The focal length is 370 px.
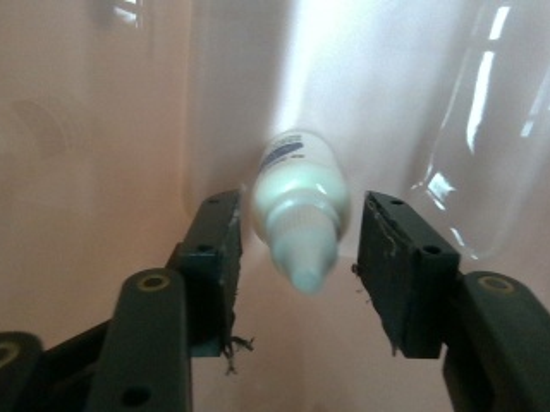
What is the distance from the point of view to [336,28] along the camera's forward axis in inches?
5.15

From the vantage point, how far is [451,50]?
0.13m

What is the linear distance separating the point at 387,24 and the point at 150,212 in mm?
119

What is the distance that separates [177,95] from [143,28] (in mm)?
26

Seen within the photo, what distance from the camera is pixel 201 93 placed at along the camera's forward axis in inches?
5.59

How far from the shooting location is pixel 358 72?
0.448 feet

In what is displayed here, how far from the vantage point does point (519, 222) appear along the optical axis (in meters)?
0.15

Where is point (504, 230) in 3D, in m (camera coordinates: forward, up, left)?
(0.158, -0.010, -0.096)

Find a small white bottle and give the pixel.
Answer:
[301, 212]

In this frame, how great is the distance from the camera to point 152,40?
0.440 ft

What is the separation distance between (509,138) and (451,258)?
0.309ft

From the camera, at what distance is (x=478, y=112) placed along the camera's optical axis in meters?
0.14

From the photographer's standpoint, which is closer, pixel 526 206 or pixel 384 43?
pixel 384 43

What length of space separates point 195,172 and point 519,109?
0.13 m

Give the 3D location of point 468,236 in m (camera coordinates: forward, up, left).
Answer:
(0.160, -0.013, -0.082)

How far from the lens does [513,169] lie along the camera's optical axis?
14.7cm

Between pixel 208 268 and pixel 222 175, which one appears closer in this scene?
pixel 208 268
